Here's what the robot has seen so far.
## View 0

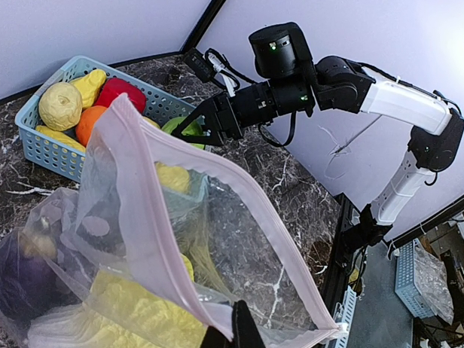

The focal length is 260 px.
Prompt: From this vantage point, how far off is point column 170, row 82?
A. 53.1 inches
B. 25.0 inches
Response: B

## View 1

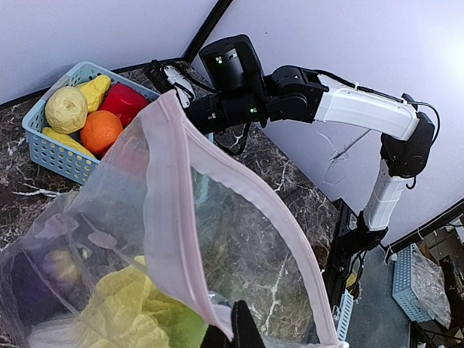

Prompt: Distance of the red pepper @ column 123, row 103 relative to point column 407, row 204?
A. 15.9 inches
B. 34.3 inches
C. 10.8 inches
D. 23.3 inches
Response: B

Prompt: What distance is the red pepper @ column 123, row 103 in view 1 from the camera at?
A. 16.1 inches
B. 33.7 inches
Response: A

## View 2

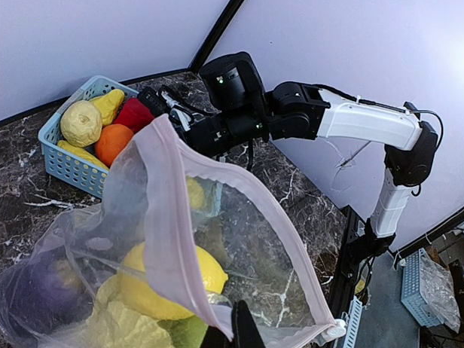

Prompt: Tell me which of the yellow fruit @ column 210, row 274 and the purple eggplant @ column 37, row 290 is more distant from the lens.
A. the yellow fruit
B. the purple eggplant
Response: B

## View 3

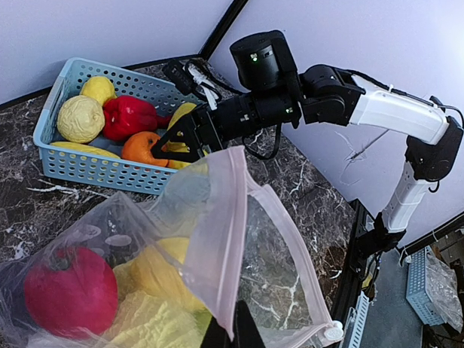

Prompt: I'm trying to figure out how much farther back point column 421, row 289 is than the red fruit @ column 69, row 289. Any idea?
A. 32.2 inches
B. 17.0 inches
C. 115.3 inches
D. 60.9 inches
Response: B

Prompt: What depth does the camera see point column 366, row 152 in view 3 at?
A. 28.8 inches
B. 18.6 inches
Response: A

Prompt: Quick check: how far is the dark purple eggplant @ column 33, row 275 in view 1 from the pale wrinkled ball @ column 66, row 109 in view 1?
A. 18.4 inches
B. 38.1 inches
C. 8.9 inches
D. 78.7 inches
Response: C

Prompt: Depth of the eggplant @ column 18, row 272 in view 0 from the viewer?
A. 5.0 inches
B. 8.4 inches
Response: B

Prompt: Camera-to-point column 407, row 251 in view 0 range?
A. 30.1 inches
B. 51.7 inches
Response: A

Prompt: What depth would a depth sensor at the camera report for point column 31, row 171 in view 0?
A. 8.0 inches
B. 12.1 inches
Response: B

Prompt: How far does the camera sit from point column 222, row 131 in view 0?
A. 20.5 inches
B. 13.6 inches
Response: B

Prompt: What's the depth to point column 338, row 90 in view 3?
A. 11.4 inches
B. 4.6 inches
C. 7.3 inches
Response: A

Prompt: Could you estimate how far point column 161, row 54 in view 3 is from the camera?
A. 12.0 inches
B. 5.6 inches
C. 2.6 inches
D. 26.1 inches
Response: D

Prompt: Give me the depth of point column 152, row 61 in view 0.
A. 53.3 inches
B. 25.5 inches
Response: B

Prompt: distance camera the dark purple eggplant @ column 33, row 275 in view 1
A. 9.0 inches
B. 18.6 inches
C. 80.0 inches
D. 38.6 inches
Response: A

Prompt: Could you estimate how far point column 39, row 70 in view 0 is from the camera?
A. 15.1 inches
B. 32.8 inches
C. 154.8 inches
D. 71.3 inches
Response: A

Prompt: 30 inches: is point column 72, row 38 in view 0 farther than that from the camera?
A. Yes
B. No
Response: B

